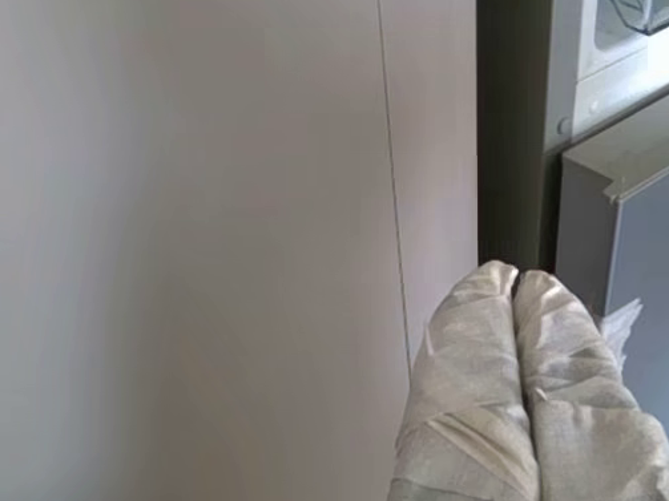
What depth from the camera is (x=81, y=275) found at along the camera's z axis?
404mm

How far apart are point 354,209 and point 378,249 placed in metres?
0.04

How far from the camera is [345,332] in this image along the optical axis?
53.8 centimetres

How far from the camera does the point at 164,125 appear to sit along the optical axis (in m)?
0.40

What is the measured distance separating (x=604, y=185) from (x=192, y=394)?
268 mm

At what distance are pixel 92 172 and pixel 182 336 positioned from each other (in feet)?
0.36

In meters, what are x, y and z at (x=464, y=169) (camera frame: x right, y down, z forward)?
(0.081, -0.049, 0.539)

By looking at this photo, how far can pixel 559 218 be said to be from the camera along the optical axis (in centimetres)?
58.4

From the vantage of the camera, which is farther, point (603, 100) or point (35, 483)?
point (603, 100)

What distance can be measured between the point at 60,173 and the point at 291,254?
5.49 inches

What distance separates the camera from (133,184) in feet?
1.31

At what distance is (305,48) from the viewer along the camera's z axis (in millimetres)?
421

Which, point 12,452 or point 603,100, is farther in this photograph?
point 603,100

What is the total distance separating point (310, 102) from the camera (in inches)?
17.28

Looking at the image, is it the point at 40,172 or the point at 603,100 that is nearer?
the point at 40,172

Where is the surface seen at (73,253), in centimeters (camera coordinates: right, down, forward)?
(-11.1, 0.2, 39.7)

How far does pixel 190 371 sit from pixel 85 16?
0.636ft

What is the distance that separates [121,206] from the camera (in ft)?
1.31

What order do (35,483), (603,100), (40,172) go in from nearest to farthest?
1. (40,172)
2. (35,483)
3. (603,100)

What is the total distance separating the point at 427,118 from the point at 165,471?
246 millimetres

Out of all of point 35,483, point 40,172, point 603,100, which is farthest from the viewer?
point 603,100

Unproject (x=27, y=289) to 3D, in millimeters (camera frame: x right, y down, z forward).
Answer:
(-129, 17, 391)

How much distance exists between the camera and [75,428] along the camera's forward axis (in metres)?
0.44
